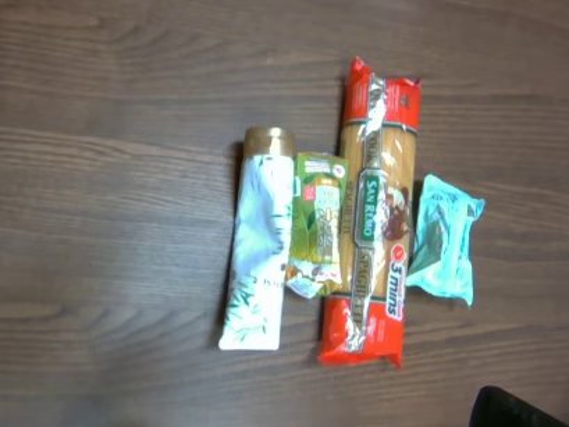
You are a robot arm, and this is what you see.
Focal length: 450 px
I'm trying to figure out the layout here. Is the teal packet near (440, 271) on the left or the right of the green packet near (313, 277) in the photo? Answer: right
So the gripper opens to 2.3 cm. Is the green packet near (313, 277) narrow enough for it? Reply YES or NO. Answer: NO
